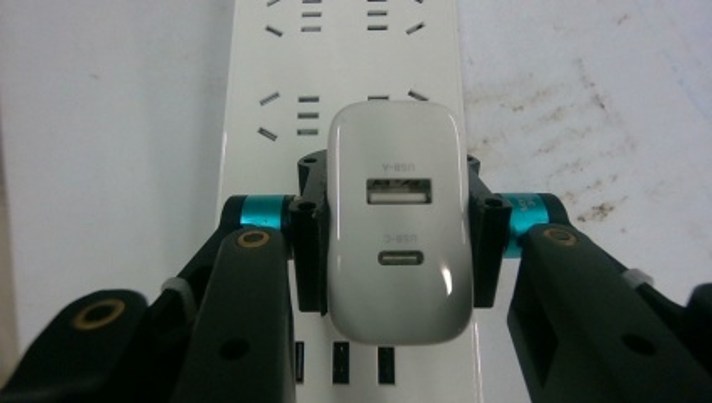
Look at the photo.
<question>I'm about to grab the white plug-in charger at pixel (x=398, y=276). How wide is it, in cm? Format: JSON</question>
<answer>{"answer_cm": 3.2}</answer>
